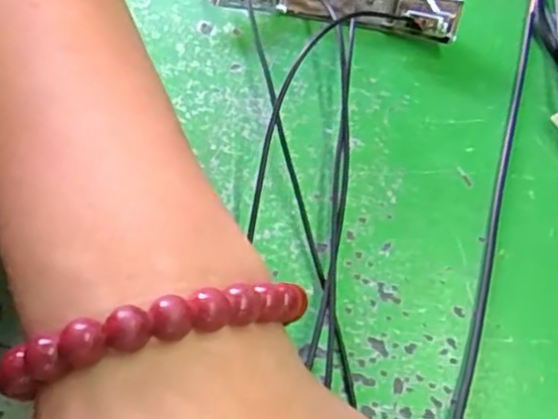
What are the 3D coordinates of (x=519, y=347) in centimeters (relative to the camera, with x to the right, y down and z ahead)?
(7.5, 4.3, 20.6)

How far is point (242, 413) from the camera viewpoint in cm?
11.9

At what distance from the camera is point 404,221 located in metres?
0.223

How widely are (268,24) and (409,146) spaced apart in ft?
0.247

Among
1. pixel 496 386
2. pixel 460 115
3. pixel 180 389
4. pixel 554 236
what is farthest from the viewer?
pixel 460 115

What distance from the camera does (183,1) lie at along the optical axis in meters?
0.270

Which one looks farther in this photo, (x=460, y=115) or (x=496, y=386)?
(x=460, y=115)

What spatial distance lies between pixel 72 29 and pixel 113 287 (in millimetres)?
75

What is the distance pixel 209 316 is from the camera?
119 mm

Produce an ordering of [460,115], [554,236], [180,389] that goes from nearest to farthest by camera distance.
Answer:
[180,389] < [554,236] < [460,115]

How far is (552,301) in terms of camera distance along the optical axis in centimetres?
21.0

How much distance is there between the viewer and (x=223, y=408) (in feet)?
0.384

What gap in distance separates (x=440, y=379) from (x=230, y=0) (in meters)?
0.159

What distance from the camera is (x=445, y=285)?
21.3 cm

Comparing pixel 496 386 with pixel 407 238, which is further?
pixel 407 238

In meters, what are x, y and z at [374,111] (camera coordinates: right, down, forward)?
(0.036, -0.037, 0.244)

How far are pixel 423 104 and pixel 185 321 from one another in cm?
15.8

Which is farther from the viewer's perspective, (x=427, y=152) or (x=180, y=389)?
(x=427, y=152)

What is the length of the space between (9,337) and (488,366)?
0.148 metres

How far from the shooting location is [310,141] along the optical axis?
0.238 metres

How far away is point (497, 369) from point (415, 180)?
2.70 inches

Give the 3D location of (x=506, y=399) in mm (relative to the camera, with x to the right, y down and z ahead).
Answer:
(69, 57, 199)

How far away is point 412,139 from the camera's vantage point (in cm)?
23.8
